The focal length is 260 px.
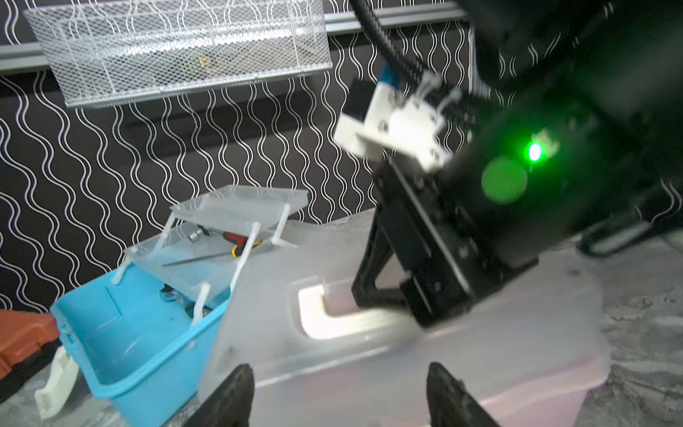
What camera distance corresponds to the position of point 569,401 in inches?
6.49

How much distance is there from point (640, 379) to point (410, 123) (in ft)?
0.93

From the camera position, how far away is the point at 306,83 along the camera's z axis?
0.53 meters

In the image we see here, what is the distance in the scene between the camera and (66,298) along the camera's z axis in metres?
0.35

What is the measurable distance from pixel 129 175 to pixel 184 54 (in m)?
0.26

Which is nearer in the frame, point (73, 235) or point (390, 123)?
point (390, 123)

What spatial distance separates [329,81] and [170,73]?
293 millimetres

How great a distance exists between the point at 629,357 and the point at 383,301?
0.845 ft

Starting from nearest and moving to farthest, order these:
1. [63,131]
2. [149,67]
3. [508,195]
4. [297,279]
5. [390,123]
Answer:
1. [508,195]
2. [390,123]
3. [297,279]
4. [149,67]
5. [63,131]

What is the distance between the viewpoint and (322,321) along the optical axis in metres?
0.15

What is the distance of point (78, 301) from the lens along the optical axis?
14.33 inches

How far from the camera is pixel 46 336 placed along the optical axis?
340mm

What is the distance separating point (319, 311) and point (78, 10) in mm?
464

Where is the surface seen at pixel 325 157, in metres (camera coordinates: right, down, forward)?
(-0.037, -0.123, 0.590)

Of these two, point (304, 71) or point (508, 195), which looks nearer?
point (508, 195)

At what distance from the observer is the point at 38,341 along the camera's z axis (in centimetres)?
33.6

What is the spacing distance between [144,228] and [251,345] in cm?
50.7

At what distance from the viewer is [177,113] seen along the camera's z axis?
478 mm

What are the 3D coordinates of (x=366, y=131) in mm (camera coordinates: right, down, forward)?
(15, -47, 154)

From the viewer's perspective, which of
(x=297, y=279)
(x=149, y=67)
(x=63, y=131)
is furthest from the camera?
(x=63, y=131)

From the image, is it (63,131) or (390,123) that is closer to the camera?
(390,123)

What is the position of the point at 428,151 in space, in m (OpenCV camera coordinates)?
(0.050, -0.033, 0.145)

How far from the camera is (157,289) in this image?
42.5 centimetres
